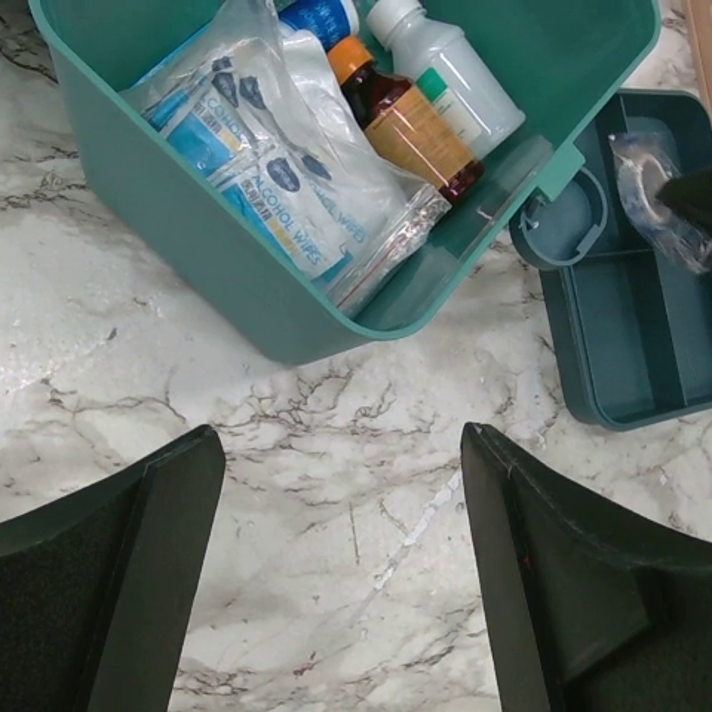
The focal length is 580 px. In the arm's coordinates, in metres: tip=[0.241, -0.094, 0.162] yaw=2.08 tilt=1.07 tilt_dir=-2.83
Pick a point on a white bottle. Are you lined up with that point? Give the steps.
White bottle: at (433, 52)
Going straight down, the gripper lands at: (246, 445)
Error right in the image ≈ 0.084 m
Error up in the image ≈ 0.206 m
Image right, in the arm's axes = (cos(yaw), sin(yaw)) = (cos(2.08), sin(2.08)) = (-0.487, 0.873)
Image up, in the arm's axes = (-sin(yaw), cos(yaw)) = (-0.873, -0.487)
Move = error right × image right + error up × image up = 0.084 × (-0.487, 0.873) + 0.206 × (-0.873, -0.487) = (-0.221, -0.027) m
Target = tip + move = (0.241, -0.094) + (-0.221, -0.027) = (0.020, -0.121) m
Distance to move = √((-0.221)² + (-0.027)²) = 0.223 m
Lined up (within 0.02 m)? 0.223 ≥ 0.02, so no
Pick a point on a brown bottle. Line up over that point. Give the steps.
Brown bottle: at (395, 114)
Going straight down, the gripper lands at: (246, 445)
Error right in the image ≈ 0.062 m
Error up in the image ≈ 0.165 m
Image right, in the arm's axes = (cos(yaw), sin(yaw)) = (cos(2.08), sin(2.08)) = (-0.487, 0.873)
Image up, in the arm's axes = (-sin(yaw), cos(yaw)) = (-0.873, -0.487)
Move = error right × image right + error up × image up = 0.062 × (-0.487, 0.873) + 0.165 × (-0.873, -0.487) = (-0.174, -0.026) m
Target = tip + move = (0.241, -0.094) + (-0.174, -0.026) = (0.067, -0.120) m
Distance to move = √((-0.174)² + (-0.026)²) = 0.176 m
Lined up before the move (within 0.02 m)? 0.176 ≥ 0.02, so no
